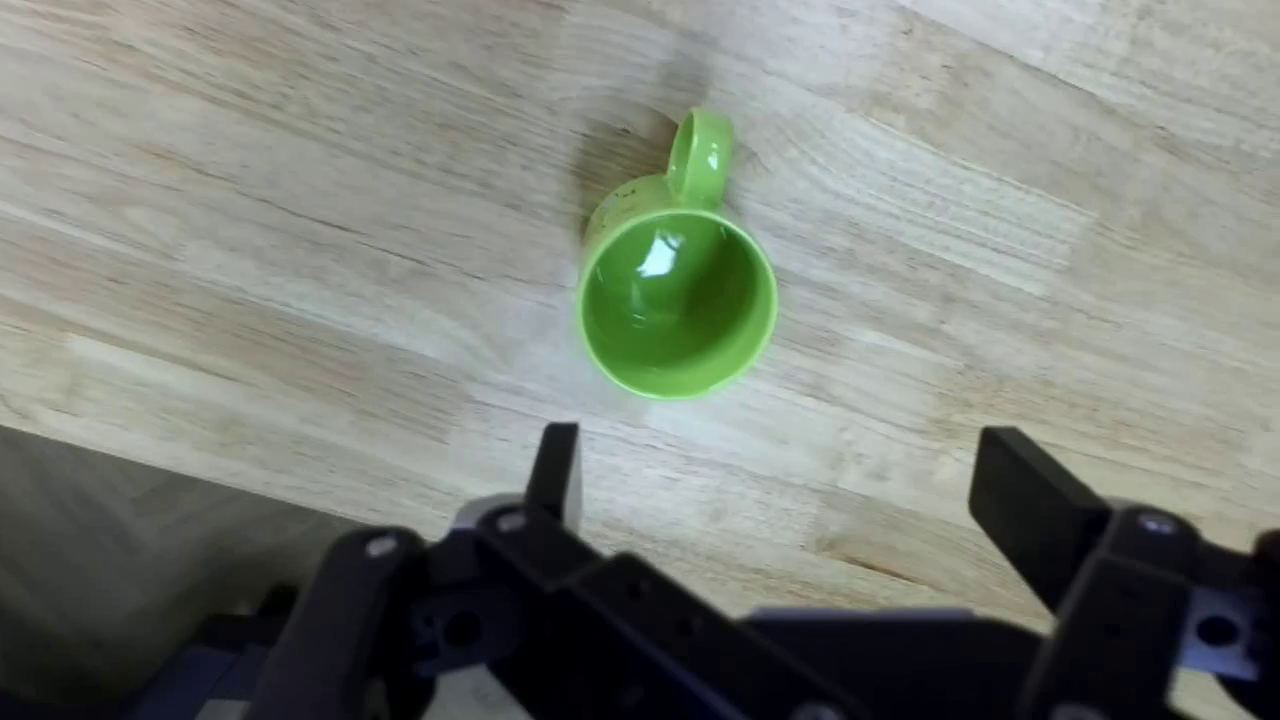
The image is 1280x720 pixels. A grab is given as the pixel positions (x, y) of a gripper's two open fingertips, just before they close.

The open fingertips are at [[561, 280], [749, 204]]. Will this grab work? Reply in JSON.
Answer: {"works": true}

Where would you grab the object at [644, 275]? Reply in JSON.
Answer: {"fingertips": [[570, 239], [772, 248]]}

